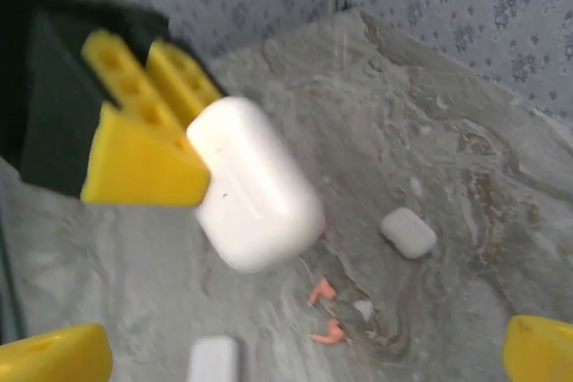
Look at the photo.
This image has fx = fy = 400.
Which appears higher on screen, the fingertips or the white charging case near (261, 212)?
In the frame, the white charging case near (261, 212) appears higher than the fingertips.

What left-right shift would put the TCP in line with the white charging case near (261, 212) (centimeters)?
About 1.4 centimeters to the left.

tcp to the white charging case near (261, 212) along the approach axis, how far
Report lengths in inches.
Approximately 1.7 inches.

